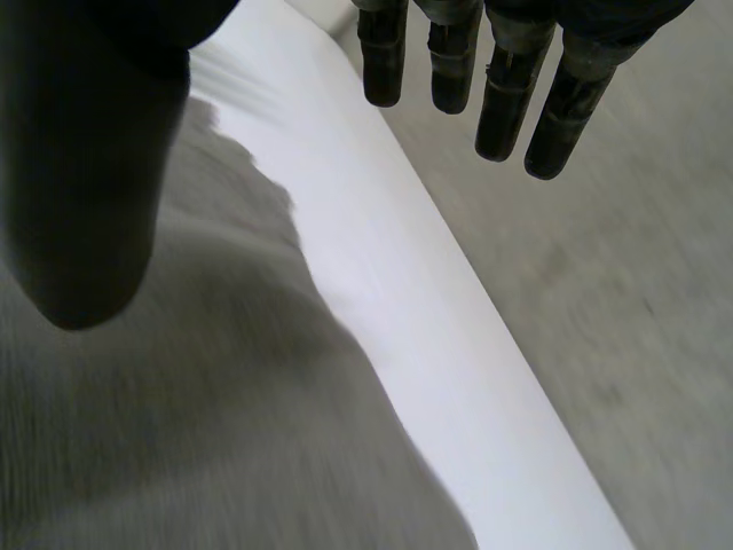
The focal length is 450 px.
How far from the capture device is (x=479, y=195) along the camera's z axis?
0.69m

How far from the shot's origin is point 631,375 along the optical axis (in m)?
0.56

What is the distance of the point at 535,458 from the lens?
0.48 m

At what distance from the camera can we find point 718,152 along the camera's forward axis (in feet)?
1.71

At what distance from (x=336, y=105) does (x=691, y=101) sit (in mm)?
448

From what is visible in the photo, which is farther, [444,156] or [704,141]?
[444,156]

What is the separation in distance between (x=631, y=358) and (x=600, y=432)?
10.4 cm

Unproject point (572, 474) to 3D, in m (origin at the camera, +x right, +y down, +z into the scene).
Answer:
(0.246, 0.239, 0.526)

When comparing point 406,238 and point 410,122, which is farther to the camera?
point 410,122

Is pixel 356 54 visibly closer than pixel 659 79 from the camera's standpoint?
No

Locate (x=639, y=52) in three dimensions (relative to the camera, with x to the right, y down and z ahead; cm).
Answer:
(35.5, -28.1, 57.3)

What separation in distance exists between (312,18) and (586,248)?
0.62 metres

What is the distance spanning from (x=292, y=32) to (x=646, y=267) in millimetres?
602

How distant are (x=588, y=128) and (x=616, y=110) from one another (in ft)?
0.13

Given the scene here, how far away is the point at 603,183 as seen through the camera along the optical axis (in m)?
0.59

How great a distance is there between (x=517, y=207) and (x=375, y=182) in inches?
8.62

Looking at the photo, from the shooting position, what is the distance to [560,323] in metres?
0.61

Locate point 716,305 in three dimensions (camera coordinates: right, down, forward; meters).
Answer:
(0.407, 0.039, 0.514)

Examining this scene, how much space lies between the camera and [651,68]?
0.56 m

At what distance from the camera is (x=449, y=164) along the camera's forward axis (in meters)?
0.72

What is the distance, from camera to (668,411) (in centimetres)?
53.4
